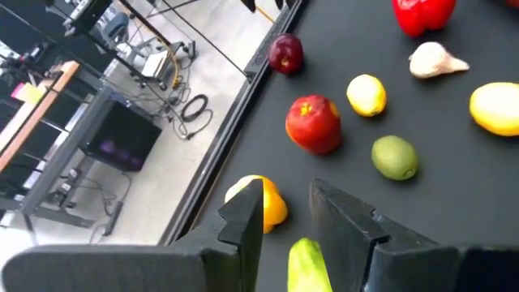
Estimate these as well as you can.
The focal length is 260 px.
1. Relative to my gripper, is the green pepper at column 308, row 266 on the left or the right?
Right
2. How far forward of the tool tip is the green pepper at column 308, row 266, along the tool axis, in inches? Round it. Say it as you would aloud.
Five inches
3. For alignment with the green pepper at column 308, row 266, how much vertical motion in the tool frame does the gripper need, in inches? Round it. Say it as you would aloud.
Seven inches down
